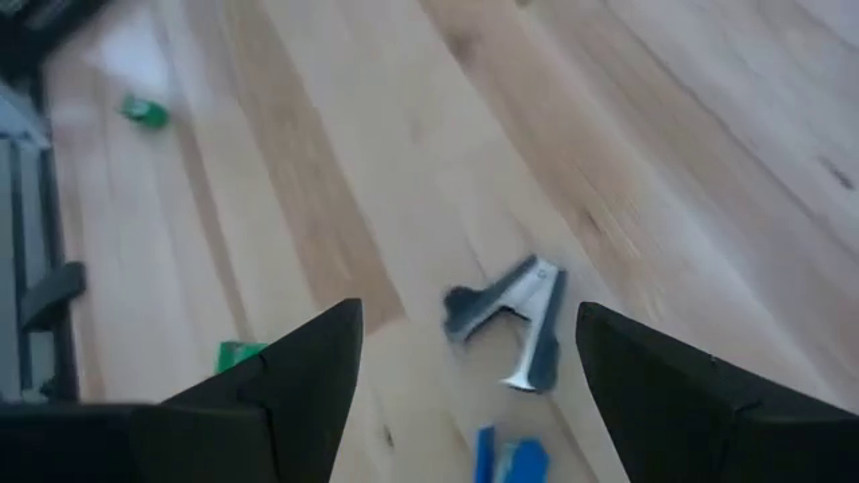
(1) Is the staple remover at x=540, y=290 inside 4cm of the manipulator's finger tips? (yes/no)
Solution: No.
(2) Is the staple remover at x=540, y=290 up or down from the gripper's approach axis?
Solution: Down.
